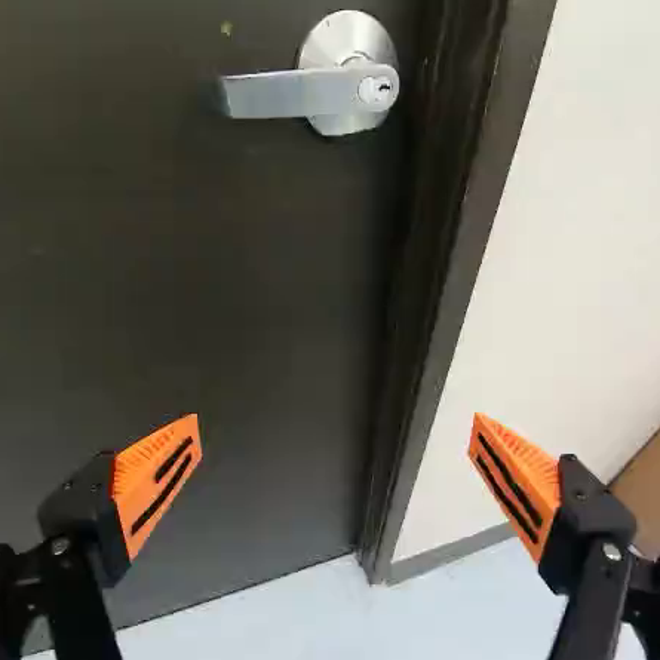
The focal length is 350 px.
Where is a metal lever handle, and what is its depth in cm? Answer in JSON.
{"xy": [353, 88], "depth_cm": 23.5}
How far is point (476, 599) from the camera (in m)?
0.832
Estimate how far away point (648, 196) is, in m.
0.380
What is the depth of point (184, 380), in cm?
42.6
